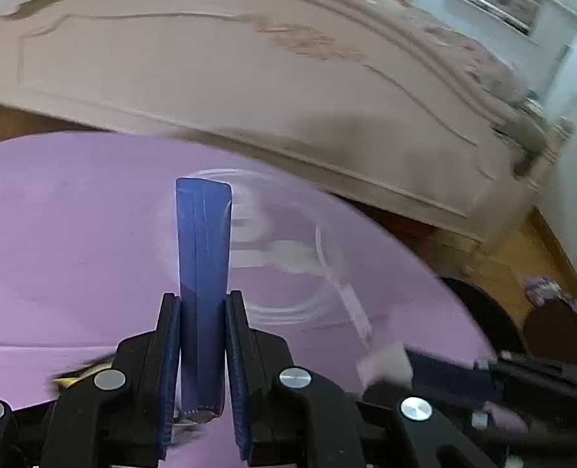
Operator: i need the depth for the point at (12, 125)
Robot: Its depth is about 41.9 in.
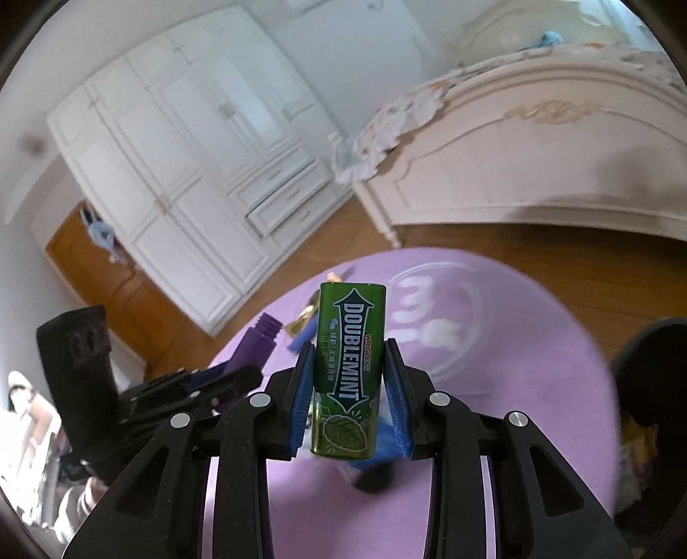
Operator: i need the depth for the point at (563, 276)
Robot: Its depth is about 28.4 in.
